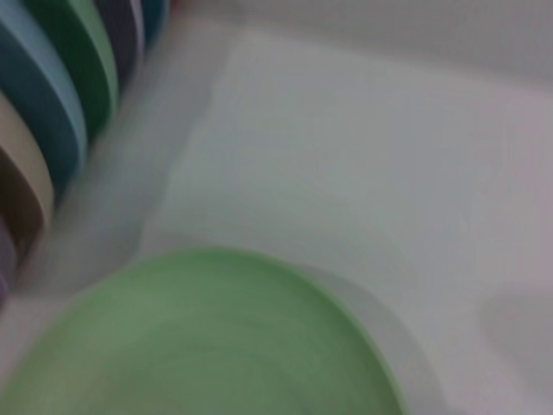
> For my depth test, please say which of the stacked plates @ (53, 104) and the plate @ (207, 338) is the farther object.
I'd go with the plate.
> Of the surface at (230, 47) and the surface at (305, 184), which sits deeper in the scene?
The surface at (230, 47), it's more distant.
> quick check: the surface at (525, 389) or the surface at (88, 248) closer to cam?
That's the surface at (525, 389).
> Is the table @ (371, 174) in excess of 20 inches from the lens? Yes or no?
No
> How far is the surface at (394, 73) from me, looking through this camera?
Somewhere near 13.7 inches.
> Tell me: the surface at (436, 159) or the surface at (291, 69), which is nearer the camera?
The surface at (436, 159), by the look of it.
